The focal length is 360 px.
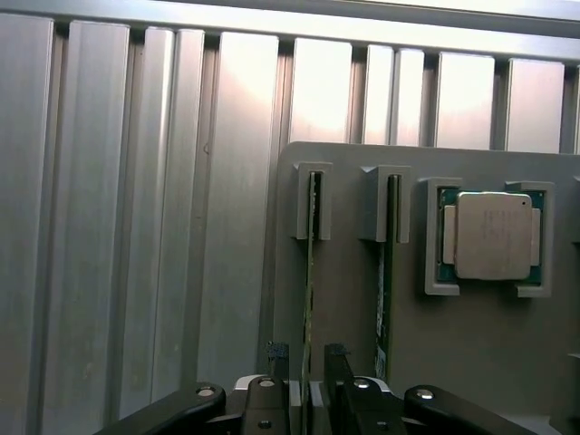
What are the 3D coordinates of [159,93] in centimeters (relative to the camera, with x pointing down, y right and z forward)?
(-6.8, -6.9, 18.8)

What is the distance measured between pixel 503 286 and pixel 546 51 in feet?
0.44

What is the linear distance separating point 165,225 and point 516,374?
0.665ft

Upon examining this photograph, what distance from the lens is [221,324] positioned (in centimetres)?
18.7

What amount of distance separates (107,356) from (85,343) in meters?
0.01

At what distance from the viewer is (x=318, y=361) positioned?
181 mm

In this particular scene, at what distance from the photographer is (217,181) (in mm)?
189

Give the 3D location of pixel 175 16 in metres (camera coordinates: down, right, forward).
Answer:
(-0.109, -0.061, 0.188)

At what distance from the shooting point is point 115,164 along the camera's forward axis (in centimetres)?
18.7

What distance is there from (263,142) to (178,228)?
0.06m

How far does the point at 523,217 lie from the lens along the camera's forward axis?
174mm

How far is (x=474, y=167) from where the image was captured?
0.19 metres

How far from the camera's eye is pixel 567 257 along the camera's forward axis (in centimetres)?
18.9

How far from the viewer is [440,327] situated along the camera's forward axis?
18.5 centimetres

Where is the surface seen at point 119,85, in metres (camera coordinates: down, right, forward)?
(-0.072, -0.090, 0.187)

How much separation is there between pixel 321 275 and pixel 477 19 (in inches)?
6.54

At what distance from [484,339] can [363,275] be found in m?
0.07

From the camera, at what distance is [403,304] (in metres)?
0.18
